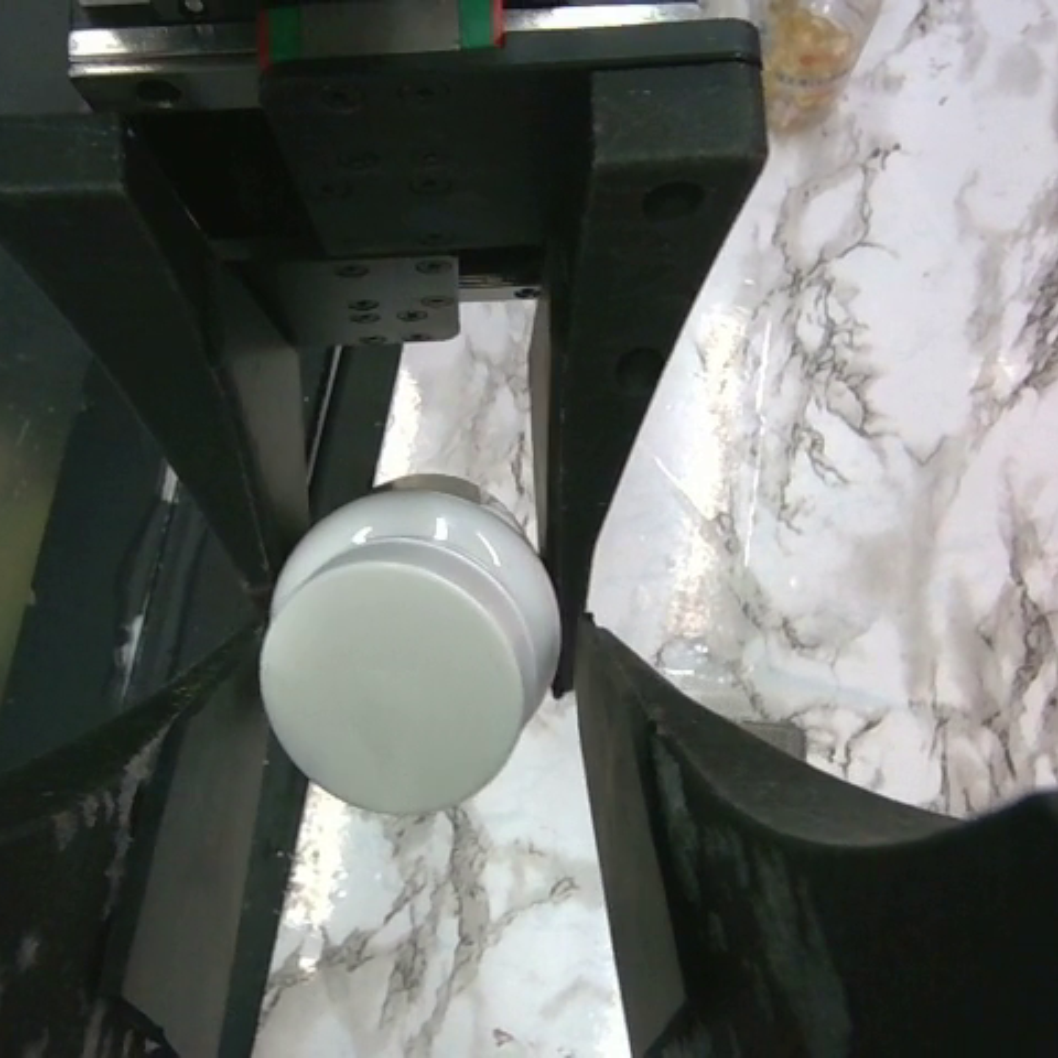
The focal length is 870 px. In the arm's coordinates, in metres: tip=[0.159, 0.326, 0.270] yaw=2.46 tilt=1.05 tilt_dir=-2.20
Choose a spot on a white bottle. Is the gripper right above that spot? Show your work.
White bottle: pixel (413, 644)
Going straight down, the gripper lands at: (424, 648)
Gap right in the picture ≈ 0.002 m
Gap up in the picture ≈ -0.001 m
Picture right, in the arm's axes = (cos(yaw), sin(yaw)) = (cos(2.46), sin(2.46)) = (-0.777, 0.630)
Picture up, in the arm's axes = (-sin(yaw), cos(yaw)) = (-0.630, -0.777)
Move = gap right × picture right + gap up × picture up = 0.002 × (-0.777, 0.630) + (-0.001) × (-0.630, -0.777) = (-0.001, 0.002) m
Target = tip + move = (0.159, 0.326) + (-0.001, 0.002) = (0.158, 0.328) m
Length of the move = √((-0.001)² + 0.002²) = 0.002 m
Lined up (within 0.02 m)? 0.002 < 0.02, so yes
